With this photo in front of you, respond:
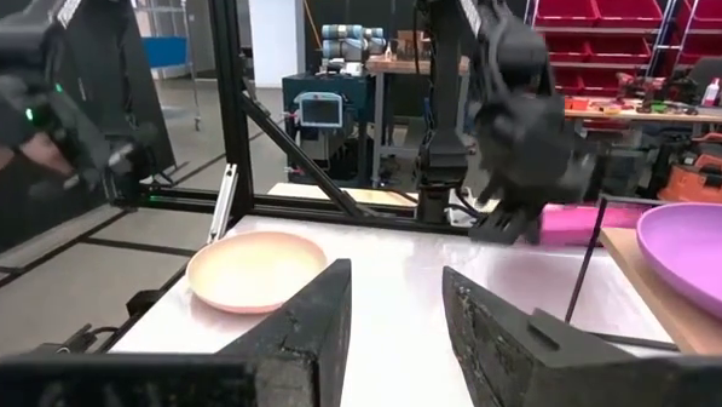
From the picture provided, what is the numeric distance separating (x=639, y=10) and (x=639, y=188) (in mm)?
1799

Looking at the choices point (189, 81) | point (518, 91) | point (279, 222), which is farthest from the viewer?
point (189, 81)

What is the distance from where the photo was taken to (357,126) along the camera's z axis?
112.00 inches

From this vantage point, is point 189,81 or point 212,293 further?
point 189,81

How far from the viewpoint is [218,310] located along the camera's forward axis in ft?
1.63

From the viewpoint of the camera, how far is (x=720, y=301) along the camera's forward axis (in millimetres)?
262

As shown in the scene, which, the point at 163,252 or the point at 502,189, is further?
the point at 163,252

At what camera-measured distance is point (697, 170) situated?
230.8cm

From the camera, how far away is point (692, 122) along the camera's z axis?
7.932ft

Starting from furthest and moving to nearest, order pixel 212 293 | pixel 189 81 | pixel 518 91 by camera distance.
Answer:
pixel 189 81
pixel 212 293
pixel 518 91

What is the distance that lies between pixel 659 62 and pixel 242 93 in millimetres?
4144

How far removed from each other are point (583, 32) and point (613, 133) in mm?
1270

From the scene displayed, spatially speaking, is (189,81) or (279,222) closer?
(279,222)

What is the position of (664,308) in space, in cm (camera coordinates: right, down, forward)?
(22.8, 7.9, 29.6)

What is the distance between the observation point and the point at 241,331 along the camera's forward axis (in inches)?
18.31

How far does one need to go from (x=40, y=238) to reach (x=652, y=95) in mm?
4044

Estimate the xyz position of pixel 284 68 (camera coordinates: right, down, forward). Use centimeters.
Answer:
(-92.7, -163.5, 471.9)

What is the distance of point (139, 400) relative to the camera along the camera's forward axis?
0.04 metres

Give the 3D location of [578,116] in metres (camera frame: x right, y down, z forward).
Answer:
(1.399, -0.557, 2.532)

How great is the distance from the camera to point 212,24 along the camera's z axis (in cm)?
61.0

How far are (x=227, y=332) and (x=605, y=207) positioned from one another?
1.472ft

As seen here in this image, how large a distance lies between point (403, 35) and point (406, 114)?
2.476 feet

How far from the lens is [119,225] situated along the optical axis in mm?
2435
